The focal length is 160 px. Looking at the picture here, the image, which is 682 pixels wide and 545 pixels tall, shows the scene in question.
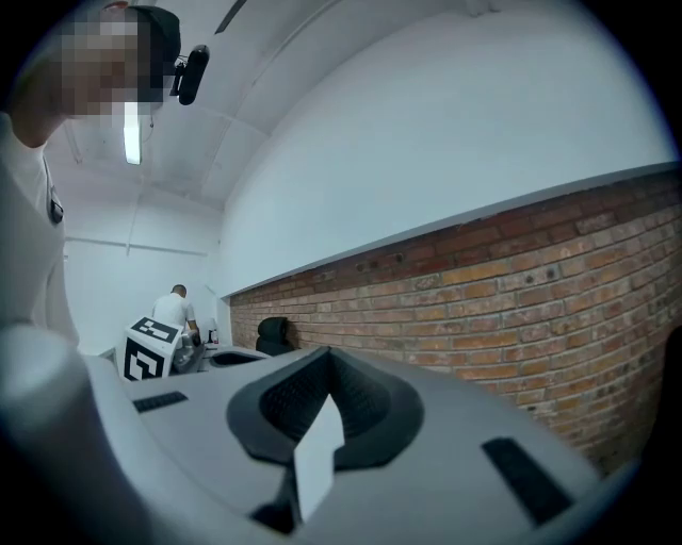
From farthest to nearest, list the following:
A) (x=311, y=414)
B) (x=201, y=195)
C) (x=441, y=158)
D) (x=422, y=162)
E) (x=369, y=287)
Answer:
1. (x=201, y=195)
2. (x=369, y=287)
3. (x=422, y=162)
4. (x=441, y=158)
5. (x=311, y=414)

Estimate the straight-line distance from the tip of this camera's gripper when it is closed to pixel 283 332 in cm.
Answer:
102.3

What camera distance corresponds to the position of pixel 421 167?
0.429 metres

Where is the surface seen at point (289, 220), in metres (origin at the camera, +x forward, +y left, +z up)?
(0.862, 0.277, 0.282)

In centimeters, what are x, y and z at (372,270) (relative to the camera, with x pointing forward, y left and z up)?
(68.0, -14.3, 0.1)

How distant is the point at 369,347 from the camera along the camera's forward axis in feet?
2.156

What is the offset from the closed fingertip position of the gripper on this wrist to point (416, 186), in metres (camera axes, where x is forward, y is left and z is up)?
(0.333, -0.247, 0.315)

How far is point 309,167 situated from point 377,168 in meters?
0.441

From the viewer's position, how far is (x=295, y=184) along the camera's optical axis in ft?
2.809

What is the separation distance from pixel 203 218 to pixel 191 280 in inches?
38.15

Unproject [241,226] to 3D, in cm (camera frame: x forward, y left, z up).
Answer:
(143.5, 96.9, 44.7)

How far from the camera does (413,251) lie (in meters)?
0.570

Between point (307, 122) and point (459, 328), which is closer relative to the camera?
point (459, 328)

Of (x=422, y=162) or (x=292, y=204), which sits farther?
(x=292, y=204)

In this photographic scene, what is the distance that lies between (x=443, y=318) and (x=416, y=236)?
1.025ft

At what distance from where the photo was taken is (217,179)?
5.651 feet

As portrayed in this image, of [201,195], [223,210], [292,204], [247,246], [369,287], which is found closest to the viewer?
[369,287]

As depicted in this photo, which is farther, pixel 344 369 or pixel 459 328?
pixel 459 328

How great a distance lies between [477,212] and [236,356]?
2.096 ft

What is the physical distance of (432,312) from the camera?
0.514 meters

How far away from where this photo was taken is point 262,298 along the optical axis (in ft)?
4.282

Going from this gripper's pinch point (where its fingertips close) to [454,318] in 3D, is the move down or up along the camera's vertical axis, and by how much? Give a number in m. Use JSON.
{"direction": "down", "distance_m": 0.108}

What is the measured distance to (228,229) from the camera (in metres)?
1.781

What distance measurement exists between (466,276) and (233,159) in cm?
241.7

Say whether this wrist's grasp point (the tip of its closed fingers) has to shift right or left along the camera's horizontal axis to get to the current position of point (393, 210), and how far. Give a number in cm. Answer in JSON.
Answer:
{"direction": "right", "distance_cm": 18.4}

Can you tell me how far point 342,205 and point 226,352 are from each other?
603 millimetres

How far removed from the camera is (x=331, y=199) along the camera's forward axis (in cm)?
66.3
